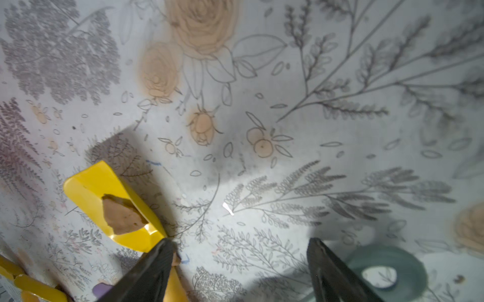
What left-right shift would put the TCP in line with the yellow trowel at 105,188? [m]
left: 0.104m
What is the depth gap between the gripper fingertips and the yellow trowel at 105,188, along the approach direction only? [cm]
roughly 4.0cm
